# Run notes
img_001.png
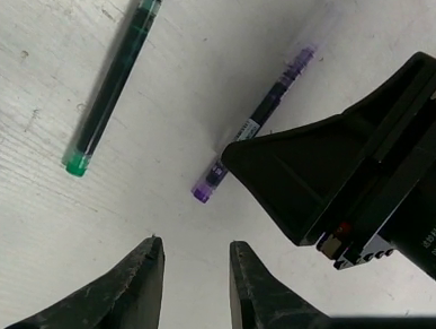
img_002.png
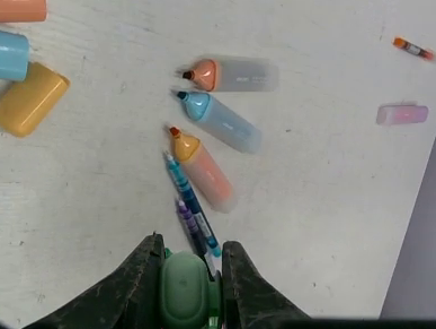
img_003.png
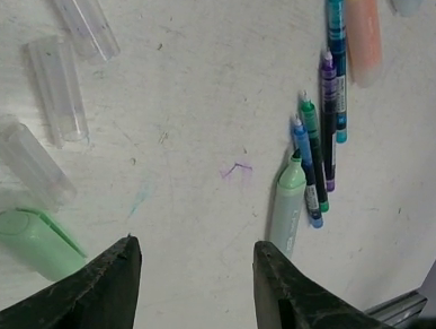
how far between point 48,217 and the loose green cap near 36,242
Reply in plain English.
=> It comes to 14 mm.
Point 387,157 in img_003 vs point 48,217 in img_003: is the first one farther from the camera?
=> yes
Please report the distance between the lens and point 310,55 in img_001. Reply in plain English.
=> Around 272 mm.
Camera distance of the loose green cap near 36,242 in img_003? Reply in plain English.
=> It's 174 mm away.
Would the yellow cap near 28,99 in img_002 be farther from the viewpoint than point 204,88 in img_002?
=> no
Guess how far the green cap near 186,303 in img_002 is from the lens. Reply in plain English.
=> Close to 116 mm.
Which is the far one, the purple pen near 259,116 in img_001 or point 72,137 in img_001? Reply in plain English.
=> The purple pen near 259,116 in img_001, by depth.
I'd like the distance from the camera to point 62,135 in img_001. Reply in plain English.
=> It's 215 mm away.
